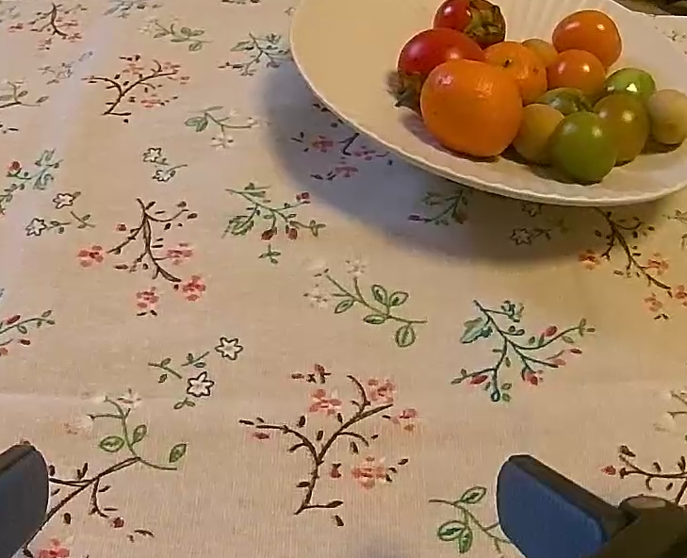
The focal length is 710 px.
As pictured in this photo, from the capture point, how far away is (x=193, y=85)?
337 millimetres

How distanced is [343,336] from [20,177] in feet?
0.539

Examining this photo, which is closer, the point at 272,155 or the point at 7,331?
the point at 7,331

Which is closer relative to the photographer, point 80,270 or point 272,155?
point 80,270

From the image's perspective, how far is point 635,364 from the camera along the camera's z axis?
24.1 cm

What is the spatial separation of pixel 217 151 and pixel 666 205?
0.208 meters

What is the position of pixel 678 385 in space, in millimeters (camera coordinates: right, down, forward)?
(123, 38, 235)

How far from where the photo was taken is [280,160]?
0.301m

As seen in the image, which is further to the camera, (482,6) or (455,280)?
(482,6)

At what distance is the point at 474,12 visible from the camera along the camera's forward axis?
1.037 ft

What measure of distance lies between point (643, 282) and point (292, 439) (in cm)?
15.5

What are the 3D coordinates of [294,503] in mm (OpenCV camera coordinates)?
(-14, 67, 203)

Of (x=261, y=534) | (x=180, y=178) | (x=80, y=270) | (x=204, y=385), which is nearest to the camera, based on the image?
(x=261, y=534)

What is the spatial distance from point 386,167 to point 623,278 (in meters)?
0.112

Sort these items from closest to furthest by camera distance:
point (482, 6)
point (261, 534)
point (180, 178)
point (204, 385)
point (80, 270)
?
point (261, 534) < point (204, 385) < point (80, 270) < point (180, 178) < point (482, 6)

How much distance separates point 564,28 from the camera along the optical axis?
327 mm

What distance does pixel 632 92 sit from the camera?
292 mm

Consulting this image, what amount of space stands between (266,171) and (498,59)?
0.120m

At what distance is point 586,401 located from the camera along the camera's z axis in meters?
0.229

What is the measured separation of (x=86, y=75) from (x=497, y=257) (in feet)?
0.738

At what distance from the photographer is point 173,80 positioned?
339 millimetres

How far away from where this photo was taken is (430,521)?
7.95 inches

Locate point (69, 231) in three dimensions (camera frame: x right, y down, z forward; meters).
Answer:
(-0.109, -0.020, 0.267)
